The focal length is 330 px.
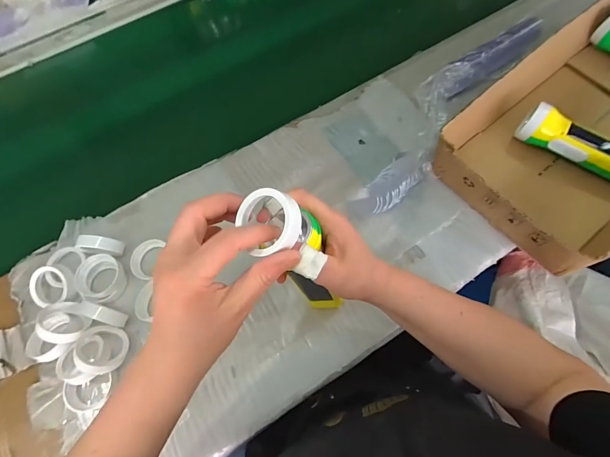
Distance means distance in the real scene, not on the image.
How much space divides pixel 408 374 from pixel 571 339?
1.002 ft

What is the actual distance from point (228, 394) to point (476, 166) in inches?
18.93

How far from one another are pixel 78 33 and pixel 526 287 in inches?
38.40

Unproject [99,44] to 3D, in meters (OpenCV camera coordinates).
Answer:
(-0.397, -0.357, 0.637)

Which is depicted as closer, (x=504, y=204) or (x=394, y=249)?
(x=504, y=204)

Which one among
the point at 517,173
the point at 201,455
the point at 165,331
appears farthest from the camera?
the point at 517,173

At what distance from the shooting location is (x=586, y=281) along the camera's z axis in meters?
0.618

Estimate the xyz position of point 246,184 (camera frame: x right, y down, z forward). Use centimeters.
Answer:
(-8.5, -6.3, 47.6)

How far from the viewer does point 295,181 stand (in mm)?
473

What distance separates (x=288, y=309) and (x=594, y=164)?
0.435 metres

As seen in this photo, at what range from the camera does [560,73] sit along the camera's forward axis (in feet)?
1.708

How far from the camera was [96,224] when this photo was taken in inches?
18.35

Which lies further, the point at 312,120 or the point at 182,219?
the point at 312,120

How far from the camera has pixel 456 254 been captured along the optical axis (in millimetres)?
420

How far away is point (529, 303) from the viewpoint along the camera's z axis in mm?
583

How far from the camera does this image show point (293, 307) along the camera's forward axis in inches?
15.96

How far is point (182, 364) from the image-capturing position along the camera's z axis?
235mm

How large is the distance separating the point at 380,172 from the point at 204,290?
325 mm

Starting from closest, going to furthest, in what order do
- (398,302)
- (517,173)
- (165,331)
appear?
(165,331) < (398,302) < (517,173)

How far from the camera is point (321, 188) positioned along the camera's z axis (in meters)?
0.474

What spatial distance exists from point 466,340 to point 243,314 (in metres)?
0.205

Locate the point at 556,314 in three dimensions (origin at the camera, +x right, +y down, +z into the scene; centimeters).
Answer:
(44.5, 15.2, 57.9)

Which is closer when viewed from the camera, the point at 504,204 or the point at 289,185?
the point at 504,204
